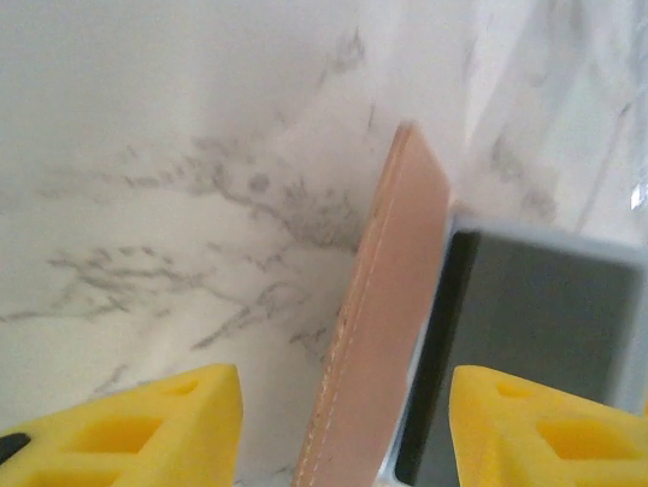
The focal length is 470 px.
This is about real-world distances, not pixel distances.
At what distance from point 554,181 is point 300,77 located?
0.513 feet

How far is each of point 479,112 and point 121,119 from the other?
127 mm

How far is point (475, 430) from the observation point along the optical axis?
0.078 metres

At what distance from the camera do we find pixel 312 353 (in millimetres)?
135

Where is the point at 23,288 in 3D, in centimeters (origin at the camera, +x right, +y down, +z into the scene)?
(-5.4, 0.8, 8.6)

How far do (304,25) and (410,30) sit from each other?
4.1 centimetres

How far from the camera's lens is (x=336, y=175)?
0.429 feet

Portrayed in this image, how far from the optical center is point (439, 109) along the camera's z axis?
155 mm

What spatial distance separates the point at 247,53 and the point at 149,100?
26 millimetres

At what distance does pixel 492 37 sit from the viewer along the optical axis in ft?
0.555

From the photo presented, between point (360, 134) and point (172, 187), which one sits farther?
point (360, 134)

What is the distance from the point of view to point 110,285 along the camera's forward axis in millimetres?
96

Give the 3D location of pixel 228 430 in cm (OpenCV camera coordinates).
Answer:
(-1.8, 3.4, 8.7)

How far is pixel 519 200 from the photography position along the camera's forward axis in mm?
201

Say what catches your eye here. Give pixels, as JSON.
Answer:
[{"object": "grey panel", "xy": [536, 353]}]

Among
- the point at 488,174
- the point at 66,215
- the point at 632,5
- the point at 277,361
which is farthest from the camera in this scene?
the point at 632,5

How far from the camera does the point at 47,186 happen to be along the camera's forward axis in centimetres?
8.6

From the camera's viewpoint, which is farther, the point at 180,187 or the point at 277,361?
the point at 277,361
